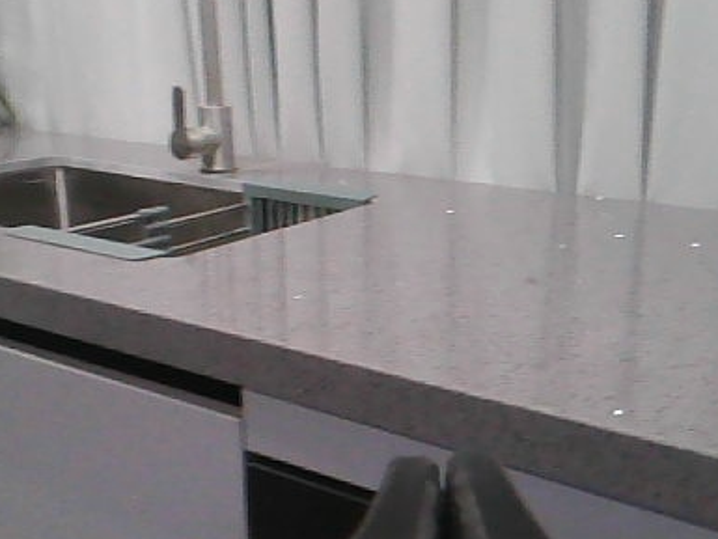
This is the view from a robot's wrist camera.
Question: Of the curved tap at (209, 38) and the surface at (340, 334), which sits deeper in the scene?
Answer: the curved tap at (209, 38)

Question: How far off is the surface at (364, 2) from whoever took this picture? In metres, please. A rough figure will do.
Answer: around 1.30 meters

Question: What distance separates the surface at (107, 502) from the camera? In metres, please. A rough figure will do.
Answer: around 0.79 meters

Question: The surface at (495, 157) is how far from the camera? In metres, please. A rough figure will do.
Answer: around 1.24 meters

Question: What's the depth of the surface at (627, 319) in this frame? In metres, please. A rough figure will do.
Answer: around 0.69 meters

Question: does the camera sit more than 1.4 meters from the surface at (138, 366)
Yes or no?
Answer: no

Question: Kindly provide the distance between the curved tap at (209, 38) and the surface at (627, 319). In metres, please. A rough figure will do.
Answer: around 0.80 meters

